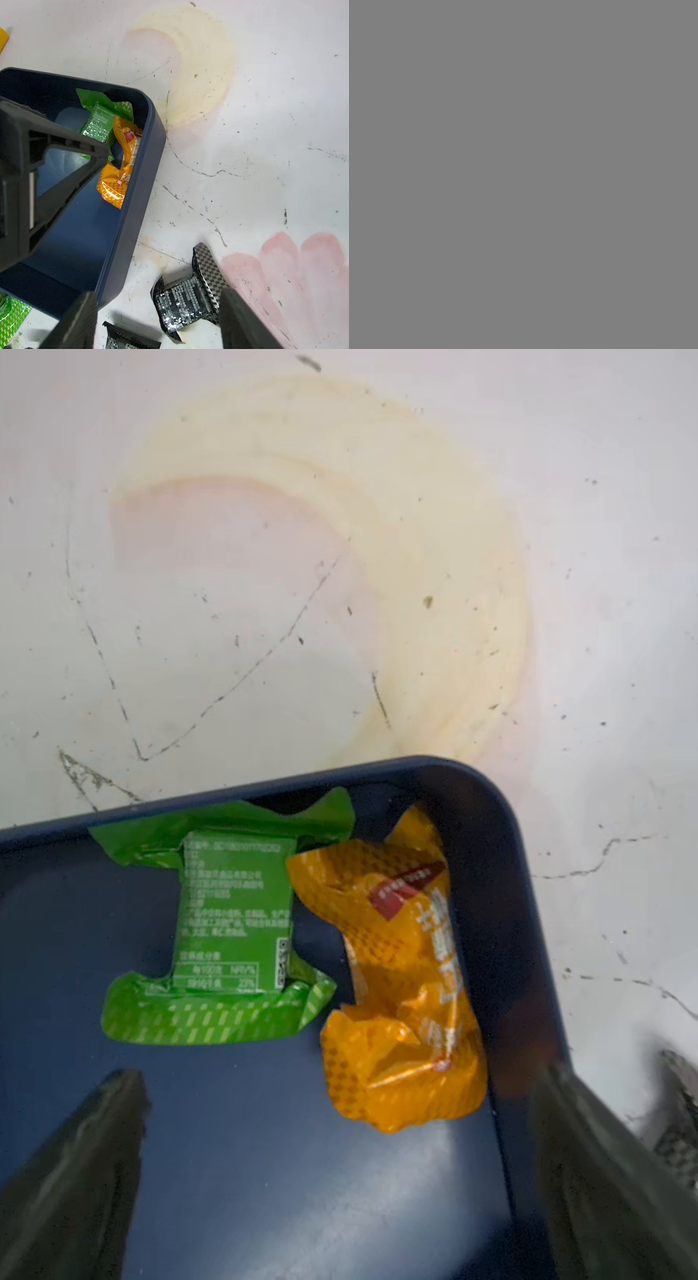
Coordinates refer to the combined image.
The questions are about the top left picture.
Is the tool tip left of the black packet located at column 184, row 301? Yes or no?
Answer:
yes
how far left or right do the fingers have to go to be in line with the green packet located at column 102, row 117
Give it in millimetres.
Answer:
59 millimeters to the left
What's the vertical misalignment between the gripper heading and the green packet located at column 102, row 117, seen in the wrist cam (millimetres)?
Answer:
32 millimeters up
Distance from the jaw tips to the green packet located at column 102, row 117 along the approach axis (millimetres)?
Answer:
179 millimeters
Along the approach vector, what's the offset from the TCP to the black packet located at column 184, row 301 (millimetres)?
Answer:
64 millimeters
